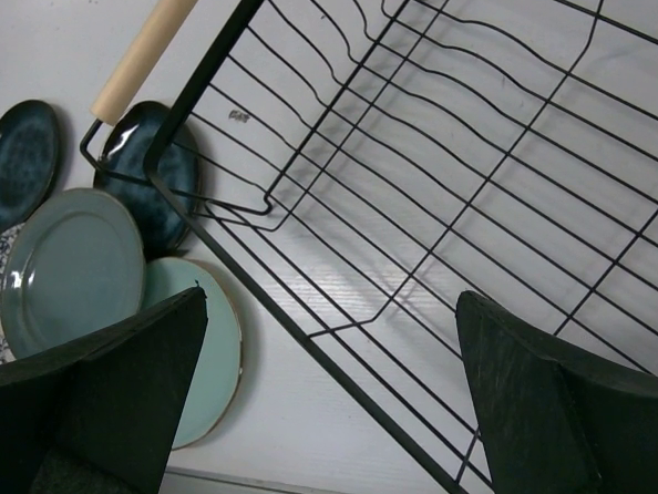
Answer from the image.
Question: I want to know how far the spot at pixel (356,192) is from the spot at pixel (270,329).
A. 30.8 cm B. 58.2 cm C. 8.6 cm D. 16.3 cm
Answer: D. 16.3 cm

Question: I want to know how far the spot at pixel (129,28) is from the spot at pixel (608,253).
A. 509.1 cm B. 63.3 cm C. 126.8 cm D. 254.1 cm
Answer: B. 63.3 cm

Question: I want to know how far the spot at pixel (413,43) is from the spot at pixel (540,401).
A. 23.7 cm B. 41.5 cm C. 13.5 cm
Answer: B. 41.5 cm

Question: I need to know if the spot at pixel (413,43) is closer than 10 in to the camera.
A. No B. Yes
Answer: A. No

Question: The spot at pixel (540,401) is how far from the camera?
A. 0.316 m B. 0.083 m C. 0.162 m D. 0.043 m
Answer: B. 0.083 m

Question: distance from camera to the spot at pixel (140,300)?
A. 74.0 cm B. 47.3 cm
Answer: B. 47.3 cm

